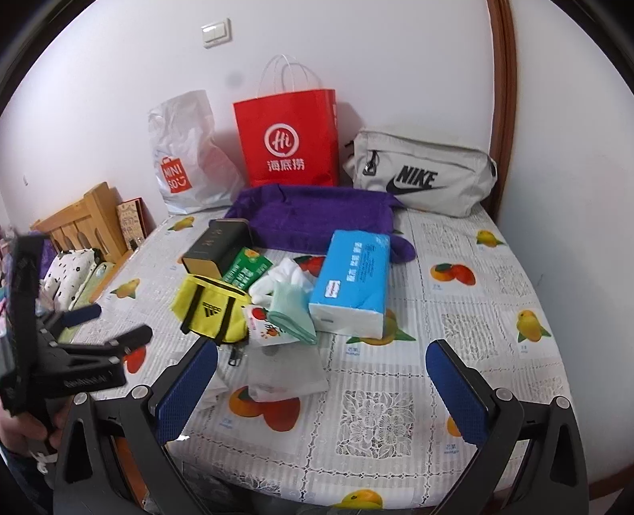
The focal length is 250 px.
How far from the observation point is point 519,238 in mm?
513

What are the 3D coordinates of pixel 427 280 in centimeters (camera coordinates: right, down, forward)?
(17.4, 3.5, 36.0)

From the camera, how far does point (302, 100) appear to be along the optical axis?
47.1 centimetres

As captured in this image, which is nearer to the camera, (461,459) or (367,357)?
(461,459)

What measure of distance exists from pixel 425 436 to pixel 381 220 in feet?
1.258

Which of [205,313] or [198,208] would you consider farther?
[198,208]

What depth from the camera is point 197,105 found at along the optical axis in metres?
0.451

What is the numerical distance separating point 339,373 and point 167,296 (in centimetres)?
33.1

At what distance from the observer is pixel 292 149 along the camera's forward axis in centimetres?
54.8

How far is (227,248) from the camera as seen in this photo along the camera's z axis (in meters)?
0.384

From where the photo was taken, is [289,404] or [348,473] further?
[289,404]

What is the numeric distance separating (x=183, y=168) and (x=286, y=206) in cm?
27.8

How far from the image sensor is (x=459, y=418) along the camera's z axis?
0.066 meters

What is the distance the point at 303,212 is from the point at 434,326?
14.72 inches

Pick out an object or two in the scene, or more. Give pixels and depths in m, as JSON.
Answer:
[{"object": "green packet", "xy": [247, 269], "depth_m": 0.351}, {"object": "white Miniso bag", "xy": [189, 157], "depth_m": 0.499}, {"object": "tablecloth", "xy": [476, 317], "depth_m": 0.295}, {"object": "purple towel", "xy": [317, 216], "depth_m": 0.534}, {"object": "blue tissue pack", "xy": [353, 281], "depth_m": 0.294}, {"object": "red paper bag", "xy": [287, 141], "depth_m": 0.537}]

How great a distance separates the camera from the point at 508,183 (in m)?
0.545

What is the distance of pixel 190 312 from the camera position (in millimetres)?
280

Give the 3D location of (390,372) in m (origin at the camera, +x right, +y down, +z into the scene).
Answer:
(0.085, 0.132, 0.252)
